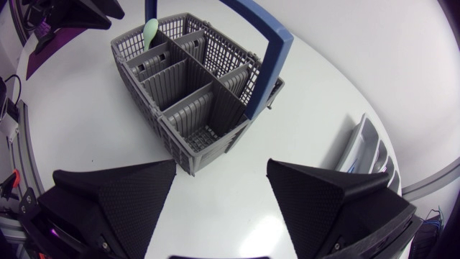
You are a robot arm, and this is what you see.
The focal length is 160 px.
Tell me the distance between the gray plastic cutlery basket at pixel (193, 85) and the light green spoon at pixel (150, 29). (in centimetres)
11.8 centimeters
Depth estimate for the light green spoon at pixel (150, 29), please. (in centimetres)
20.8 centimeters
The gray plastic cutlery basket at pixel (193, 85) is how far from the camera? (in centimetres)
23.1 centimeters
